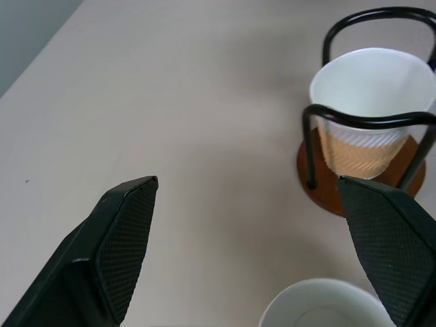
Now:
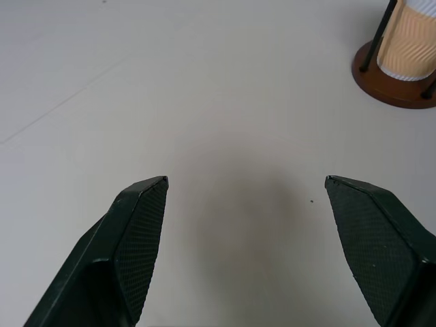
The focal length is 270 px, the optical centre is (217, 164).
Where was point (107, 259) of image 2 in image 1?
on the gripper
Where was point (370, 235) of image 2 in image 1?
on the gripper
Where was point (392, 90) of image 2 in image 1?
hidden
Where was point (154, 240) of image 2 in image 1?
on the gripper
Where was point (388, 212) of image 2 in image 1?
on the gripper
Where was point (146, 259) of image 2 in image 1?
on the gripper
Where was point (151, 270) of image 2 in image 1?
on the gripper
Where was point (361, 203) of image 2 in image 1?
on the gripper
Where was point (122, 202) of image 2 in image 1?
on the gripper
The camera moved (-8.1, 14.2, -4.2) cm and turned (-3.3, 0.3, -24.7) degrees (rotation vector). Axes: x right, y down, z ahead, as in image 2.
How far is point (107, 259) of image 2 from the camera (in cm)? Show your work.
Match in image 1: it moves with the camera, so can't triangulate
Depth by eye ≈ 5.8 cm
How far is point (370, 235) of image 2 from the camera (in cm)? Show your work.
Match in image 1: it moves with the camera, so can't triangulate
Depth by eye ≈ 7.3 cm
